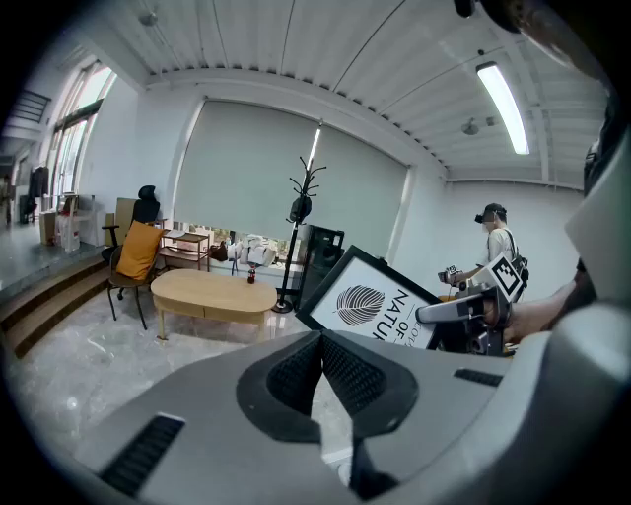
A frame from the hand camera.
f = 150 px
How far does the camera sit from the spot at (248, 329)?
Options: 1.27 m | 2.30 m
Answer:
1.27 m
ok so the spot at (356, 337) and the spot at (244, 294), which one is further away from the camera in this shot
Options: the spot at (356, 337) | the spot at (244, 294)
Answer:
the spot at (244, 294)
What distance is the spot at (403, 318) from the camera at?
Options: 0.39 m | 0.20 m
Answer:
0.20 m
What is the distance between the spot at (396, 145) and the spot at (403, 318), measured point to point?
Options: 1.67 m | 2.73 m
Answer:
2.73 m
In this picture, how far from the camera is the spot at (324, 178)?
Options: 0.48 m | 1.99 m | 0.98 m | 4.02 m
Answer:
1.99 m
What distance separates the spot at (248, 329) from the spot at (356, 337)?
Options: 1.53 m | 0.75 m
Answer:
1.53 m
Camera distance of the spot at (396, 145)?
Options: 6.03 m | 10.75 m | 3.39 m | 1.90 m
Answer:
1.90 m
Find the depth of the spot at (357, 216).
Options: 3.19 m | 2.27 m | 4.47 m | 1.62 m
Answer:
2.27 m
